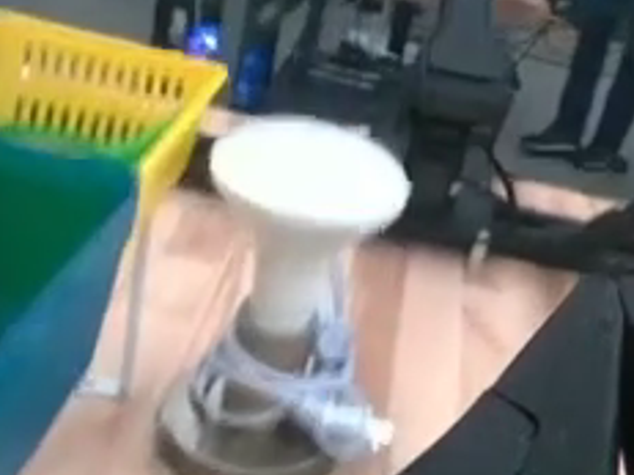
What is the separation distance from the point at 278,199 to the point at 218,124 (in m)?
0.500

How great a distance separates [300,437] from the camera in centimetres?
49.9

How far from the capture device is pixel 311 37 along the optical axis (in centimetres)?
337.6

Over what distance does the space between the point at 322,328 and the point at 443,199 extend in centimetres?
29.6

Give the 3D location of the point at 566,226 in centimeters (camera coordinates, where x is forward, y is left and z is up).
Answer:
(79.1, -22.7, 0.9)

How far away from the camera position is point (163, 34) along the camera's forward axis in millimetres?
2745

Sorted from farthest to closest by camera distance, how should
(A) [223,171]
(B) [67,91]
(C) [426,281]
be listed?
1. (C) [426,281]
2. (B) [67,91]
3. (A) [223,171]

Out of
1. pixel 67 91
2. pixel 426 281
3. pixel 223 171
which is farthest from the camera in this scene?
pixel 426 281

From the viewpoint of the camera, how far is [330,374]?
0.497m

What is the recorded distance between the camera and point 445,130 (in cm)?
74.3

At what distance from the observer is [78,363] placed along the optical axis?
1.038 ft

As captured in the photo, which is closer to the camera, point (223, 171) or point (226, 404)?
point (223, 171)

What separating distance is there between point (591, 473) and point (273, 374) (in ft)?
1.387

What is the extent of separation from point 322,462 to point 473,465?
443 mm

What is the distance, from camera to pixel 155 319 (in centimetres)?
61.2

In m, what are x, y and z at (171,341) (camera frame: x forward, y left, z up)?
(0.593, 0.084, -0.063)

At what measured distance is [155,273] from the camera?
2.176ft

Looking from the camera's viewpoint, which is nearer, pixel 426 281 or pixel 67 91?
pixel 67 91

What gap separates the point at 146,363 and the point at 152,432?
0.059 metres

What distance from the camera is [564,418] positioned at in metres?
0.068

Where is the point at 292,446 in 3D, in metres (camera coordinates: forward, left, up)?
(0.494, 0.010, -0.108)

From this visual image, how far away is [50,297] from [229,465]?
24.8 cm
